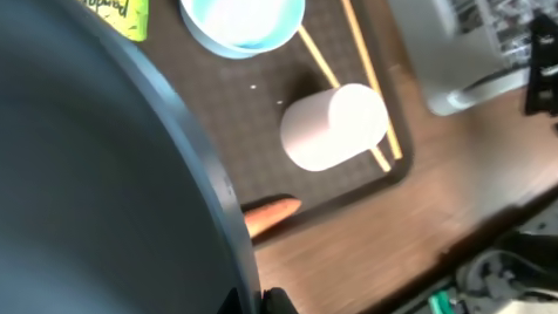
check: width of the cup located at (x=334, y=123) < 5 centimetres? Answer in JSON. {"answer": false}
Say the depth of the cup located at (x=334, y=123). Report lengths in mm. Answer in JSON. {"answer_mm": 318}
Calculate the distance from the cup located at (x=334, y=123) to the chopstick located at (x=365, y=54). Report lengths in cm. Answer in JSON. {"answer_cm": 16}
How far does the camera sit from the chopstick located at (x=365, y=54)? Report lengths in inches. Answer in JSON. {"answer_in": 17}
